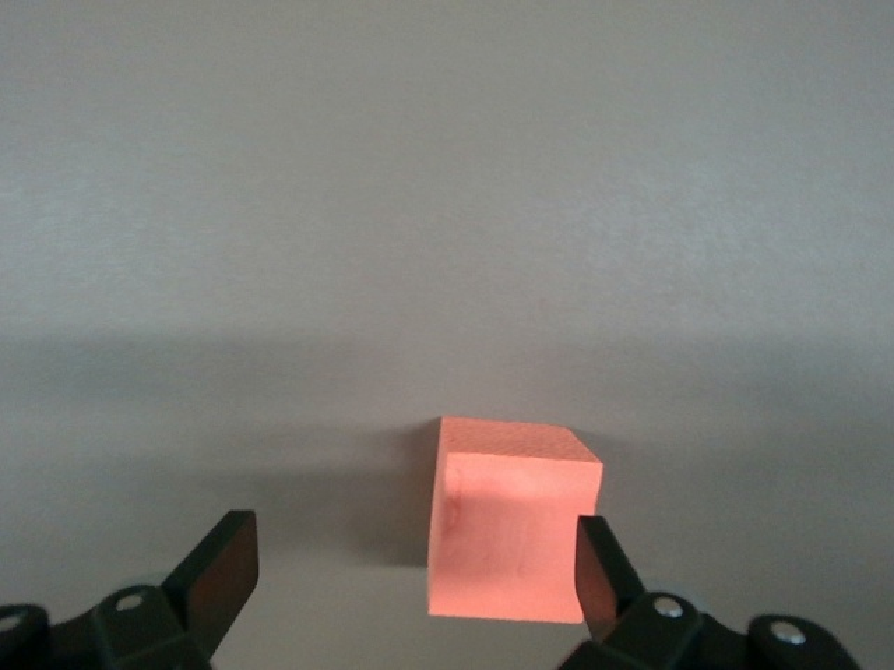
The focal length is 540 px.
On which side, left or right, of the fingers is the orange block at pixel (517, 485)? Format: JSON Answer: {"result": "right"}
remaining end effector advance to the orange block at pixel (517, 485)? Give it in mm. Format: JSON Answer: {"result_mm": 29}
